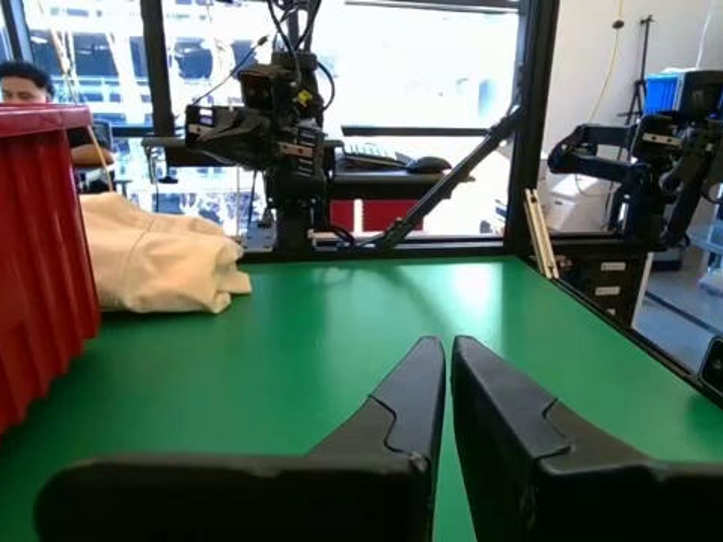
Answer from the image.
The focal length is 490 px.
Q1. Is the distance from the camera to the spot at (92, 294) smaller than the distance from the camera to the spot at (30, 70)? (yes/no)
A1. Yes

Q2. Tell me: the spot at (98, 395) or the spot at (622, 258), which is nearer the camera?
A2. The spot at (98, 395) is in front.

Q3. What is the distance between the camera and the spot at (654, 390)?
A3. The depth is 42.3 centimeters.

